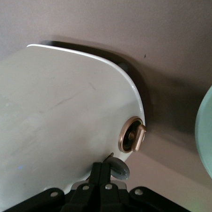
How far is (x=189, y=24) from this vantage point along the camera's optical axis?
0.127 m

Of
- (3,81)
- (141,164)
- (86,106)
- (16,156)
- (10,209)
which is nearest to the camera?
(10,209)

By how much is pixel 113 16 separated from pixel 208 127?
0.433ft

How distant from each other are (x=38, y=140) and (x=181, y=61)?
13.0 centimetres

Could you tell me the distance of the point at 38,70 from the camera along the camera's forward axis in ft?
0.622

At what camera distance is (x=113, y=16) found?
17.1cm

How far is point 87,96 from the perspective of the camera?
6.23 inches

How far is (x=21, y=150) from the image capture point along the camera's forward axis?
127 millimetres

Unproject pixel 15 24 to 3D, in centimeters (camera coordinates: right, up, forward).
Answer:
(-16.6, 15.1, 33.8)

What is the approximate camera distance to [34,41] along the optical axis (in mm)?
323

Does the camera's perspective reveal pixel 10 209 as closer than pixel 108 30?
Yes

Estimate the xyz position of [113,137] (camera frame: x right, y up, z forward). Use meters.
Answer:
(0.007, -0.029, 0.169)

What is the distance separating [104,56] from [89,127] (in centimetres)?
10.0

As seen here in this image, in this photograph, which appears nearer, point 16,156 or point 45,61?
point 16,156

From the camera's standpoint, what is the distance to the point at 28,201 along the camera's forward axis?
0.098 m

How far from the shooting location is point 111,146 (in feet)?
0.559

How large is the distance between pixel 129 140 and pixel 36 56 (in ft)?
0.490
